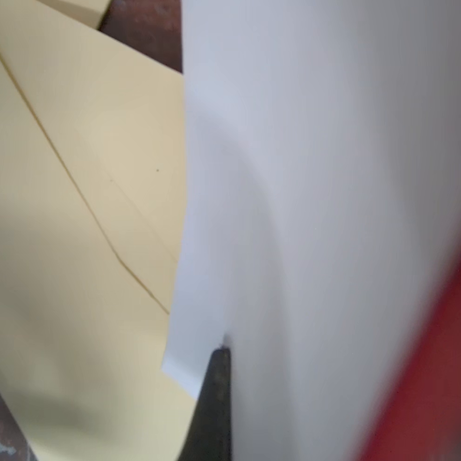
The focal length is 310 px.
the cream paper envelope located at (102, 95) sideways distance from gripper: left by 5 centimeters
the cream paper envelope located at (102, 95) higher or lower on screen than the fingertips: higher
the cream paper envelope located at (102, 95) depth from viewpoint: 12 centimeters
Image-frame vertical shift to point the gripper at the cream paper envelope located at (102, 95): up
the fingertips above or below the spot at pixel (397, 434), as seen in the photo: above
